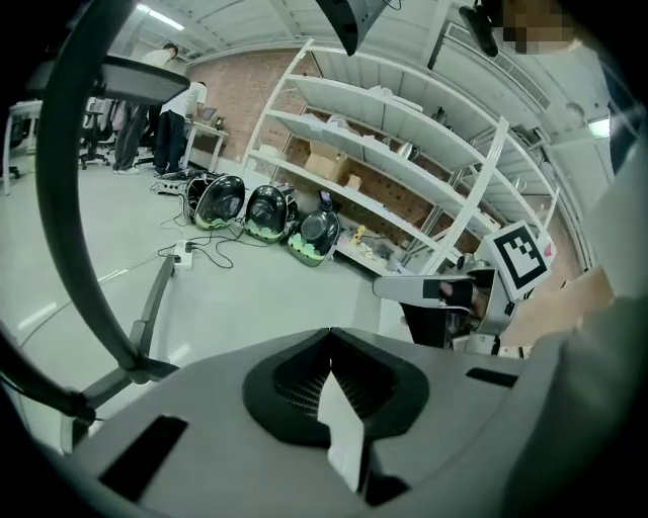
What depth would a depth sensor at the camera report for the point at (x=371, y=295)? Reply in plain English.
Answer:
The point at (x=371, y=295) sits 1171 mm from the camera.
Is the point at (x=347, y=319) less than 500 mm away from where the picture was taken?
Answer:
nope
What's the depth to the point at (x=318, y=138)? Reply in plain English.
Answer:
Looking through the camera, the point at (x=318, y=138) is about 1349 mm away.
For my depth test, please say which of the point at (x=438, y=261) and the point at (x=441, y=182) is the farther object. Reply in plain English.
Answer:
Of the point at (x=438, y=261) and the point at (x=441, y=182), the more distant from the viewpoint is the point at (x=438, y=261).
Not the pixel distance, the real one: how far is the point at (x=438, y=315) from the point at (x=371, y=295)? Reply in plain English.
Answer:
Taking depth into account, the point at (x=438, y=315) and the point at (x=371, y=295) are 1076 mm apart.
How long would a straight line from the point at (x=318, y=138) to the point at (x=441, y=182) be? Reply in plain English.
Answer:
Measured point to point, the point at (x=318, y=138) and the point at (x=441, y=182) are 1234 mm apart.
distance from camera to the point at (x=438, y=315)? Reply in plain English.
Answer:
The range from the camera to the point at (x=438, y=315) is 148 mm.
